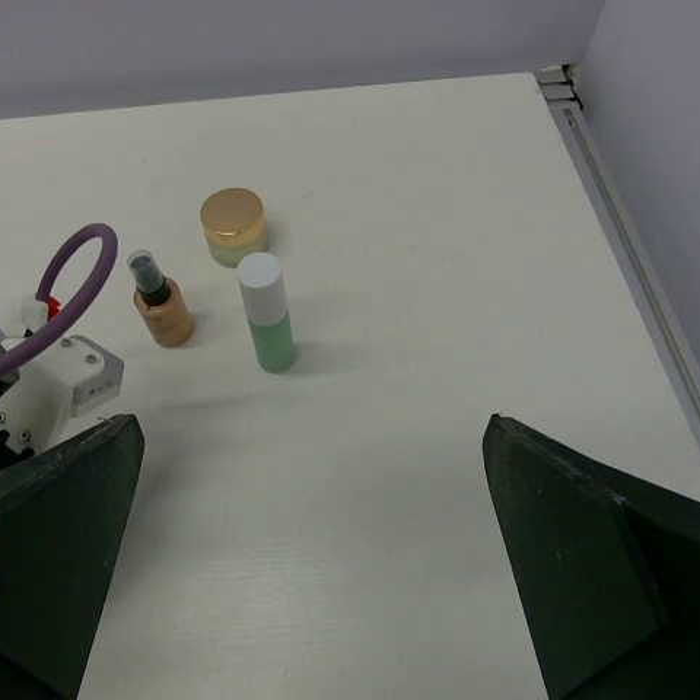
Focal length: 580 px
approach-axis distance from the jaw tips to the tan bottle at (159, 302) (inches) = 9
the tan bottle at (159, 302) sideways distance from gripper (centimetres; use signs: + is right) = -11
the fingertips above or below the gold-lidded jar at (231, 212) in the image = below
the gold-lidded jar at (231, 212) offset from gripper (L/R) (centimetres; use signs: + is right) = -7
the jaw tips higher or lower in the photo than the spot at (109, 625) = higher
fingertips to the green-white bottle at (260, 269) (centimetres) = 24
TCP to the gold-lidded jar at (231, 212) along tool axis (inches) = 13
